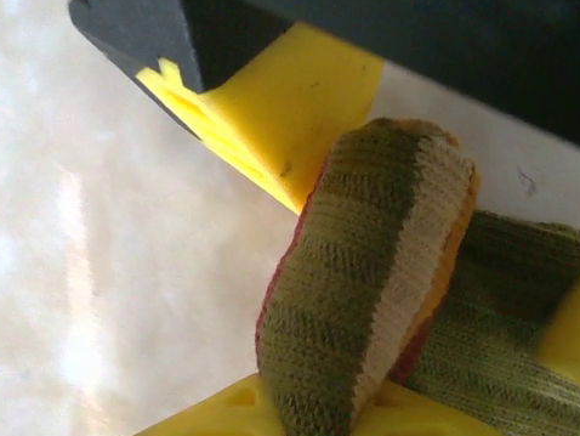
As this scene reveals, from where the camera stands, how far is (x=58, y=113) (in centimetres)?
12.0

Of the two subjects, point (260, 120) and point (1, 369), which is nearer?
point (260, 120)

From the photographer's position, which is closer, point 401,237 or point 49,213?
point 401,237

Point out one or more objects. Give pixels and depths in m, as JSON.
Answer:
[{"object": "folded striped cuff", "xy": [367, 272], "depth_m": 0.071}]

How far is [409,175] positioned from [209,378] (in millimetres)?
67

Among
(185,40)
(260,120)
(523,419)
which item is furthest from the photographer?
(523,419)

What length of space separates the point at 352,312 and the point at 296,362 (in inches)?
0.43

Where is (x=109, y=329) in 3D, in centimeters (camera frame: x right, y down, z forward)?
(-4.2, 2.6, 11.1)

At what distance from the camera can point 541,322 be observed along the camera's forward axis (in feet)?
0.345

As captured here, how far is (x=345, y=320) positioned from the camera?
2.75 inches

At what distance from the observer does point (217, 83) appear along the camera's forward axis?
6.2cm

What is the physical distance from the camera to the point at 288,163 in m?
0.089

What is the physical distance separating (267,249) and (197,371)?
0.032 metres

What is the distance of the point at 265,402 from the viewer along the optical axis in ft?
0.250

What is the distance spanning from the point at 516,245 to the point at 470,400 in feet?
0.122

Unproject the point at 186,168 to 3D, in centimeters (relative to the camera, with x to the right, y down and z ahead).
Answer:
(-2.5, -1.2, 11.8)

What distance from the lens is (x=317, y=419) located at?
2.63 inches

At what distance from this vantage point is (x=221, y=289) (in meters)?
0.113
